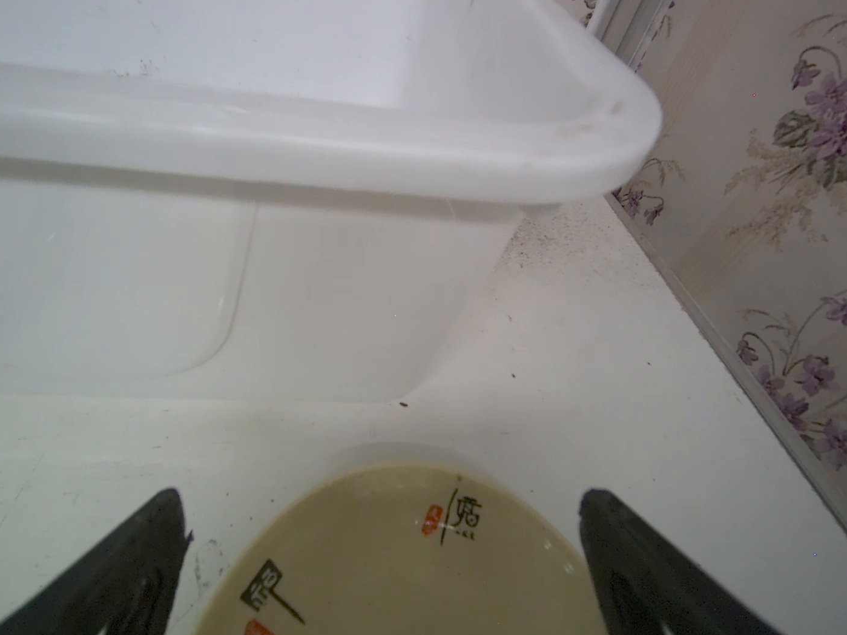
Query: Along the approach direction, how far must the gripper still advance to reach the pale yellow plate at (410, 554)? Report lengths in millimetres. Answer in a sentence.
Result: Measured along the approach axis, the fingertips are short of the pale yellow plate at (410, 554) by 32 millimetres.
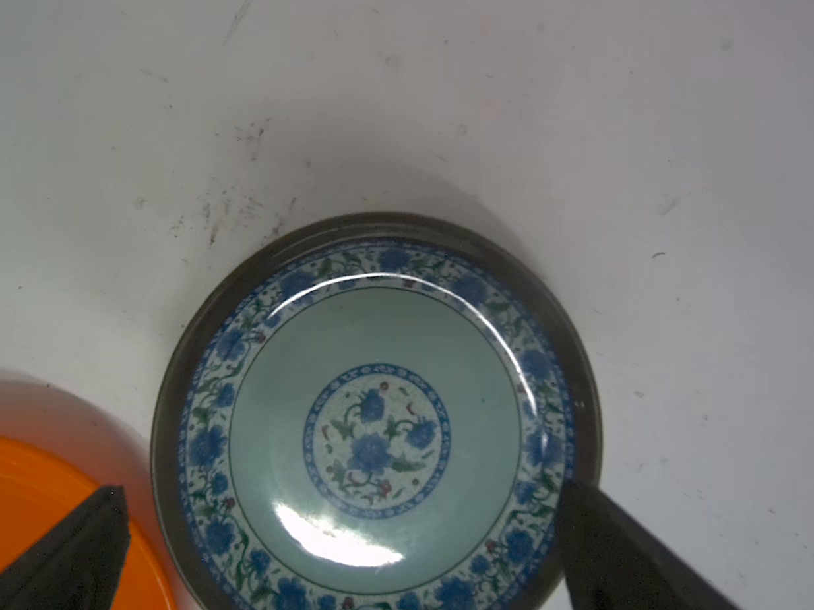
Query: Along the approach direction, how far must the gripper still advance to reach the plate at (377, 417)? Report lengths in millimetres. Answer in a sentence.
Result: Measured along the approach axis, the fingertips are short of the plate at (377, 417) by 58 millimetres.
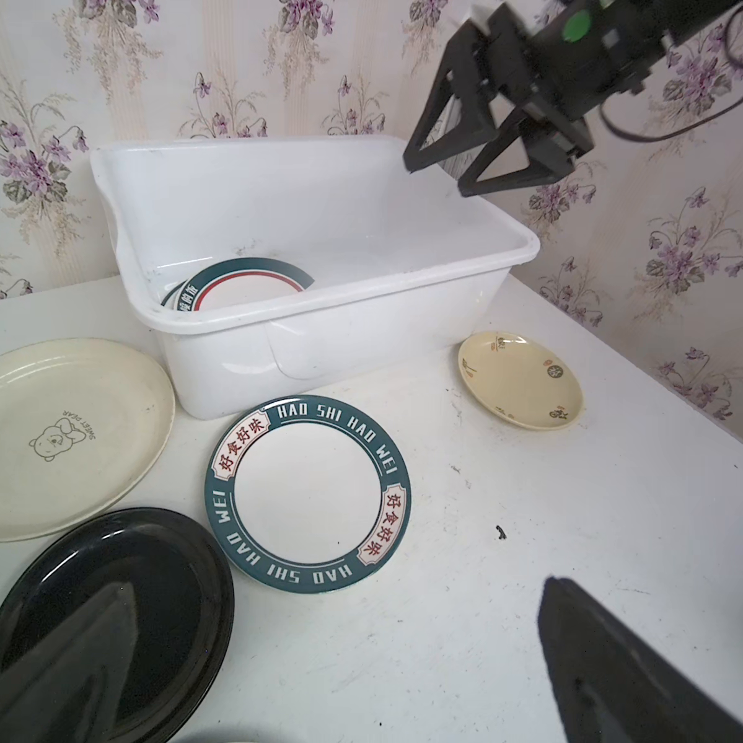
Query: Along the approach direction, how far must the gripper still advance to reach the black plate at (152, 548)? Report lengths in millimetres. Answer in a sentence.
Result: Measured along the approach axis, the fingertips are short of the black plate at (152, 548) by 165 millimetres.
